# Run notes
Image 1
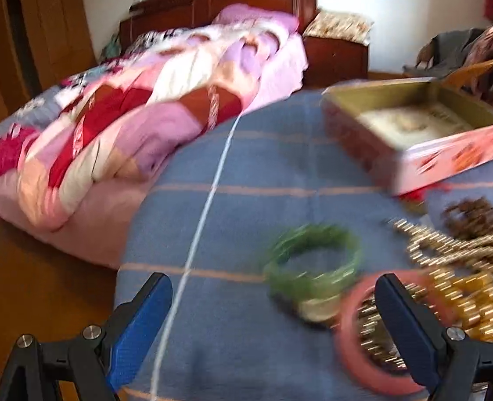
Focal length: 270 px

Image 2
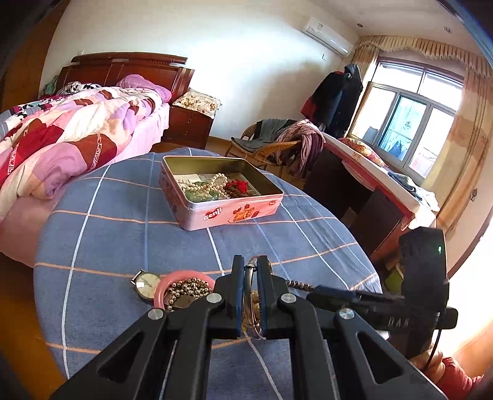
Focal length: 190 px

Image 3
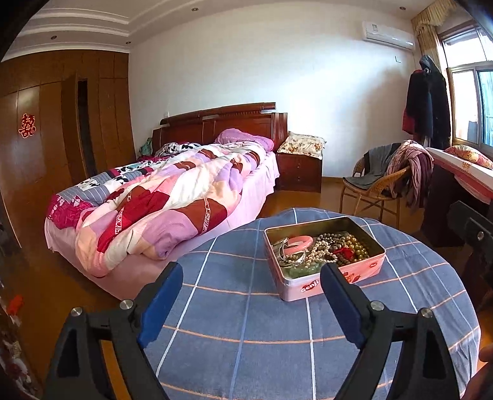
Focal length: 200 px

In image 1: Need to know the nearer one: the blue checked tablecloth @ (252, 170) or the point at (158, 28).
the blue checked tablecloth @ (252, 170)
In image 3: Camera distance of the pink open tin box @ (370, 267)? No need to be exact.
27 cm
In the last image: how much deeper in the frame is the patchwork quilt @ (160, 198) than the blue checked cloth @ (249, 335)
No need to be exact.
65 cm
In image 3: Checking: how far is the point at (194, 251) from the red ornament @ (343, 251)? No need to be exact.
29 cm
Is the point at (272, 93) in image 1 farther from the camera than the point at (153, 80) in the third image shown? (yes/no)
no
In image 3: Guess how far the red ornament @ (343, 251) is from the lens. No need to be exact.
32 cm
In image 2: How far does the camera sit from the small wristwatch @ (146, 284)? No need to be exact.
16 cm
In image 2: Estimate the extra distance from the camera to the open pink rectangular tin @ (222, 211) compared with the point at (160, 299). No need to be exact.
13 cm
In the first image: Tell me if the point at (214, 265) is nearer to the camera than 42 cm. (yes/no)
yes
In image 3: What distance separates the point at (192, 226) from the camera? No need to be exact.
66 cm
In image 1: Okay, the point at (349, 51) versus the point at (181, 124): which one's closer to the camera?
the point at (181, 124)
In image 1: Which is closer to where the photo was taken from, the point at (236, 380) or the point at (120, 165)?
the point at (236, 380)
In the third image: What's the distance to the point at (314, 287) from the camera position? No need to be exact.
26 cm
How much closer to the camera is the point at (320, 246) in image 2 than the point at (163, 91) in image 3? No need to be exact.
230 cm
